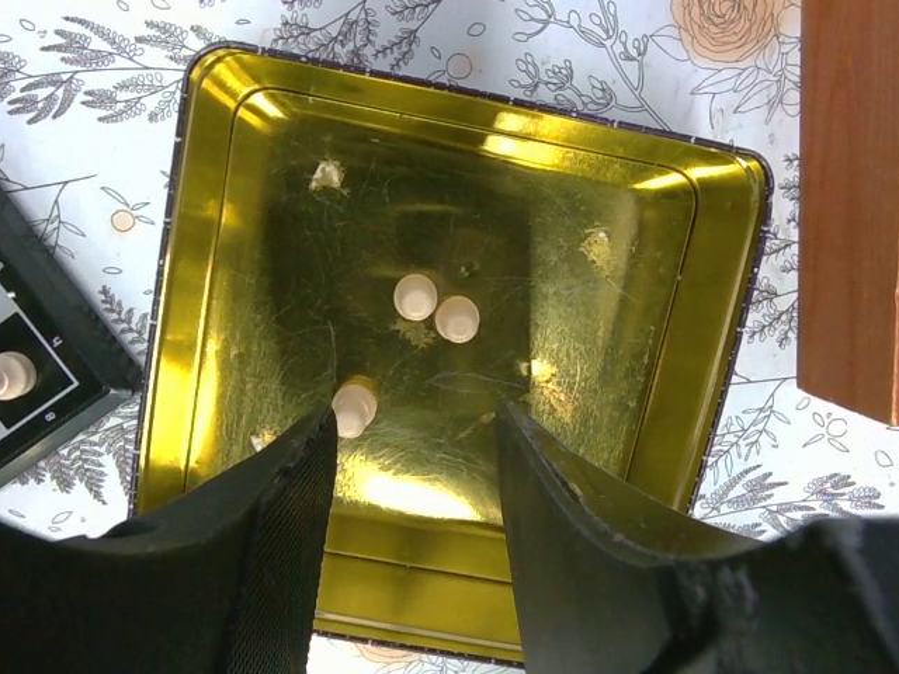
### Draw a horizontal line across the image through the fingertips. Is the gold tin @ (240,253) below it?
No.

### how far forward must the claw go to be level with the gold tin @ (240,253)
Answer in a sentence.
The gold tin @ (240,253) lies ahead of the gripper tips, along the gripper axis, by 85 millimetres.

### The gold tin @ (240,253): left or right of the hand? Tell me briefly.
Measured against the claw, the gold tin @ (240,253) lies left.

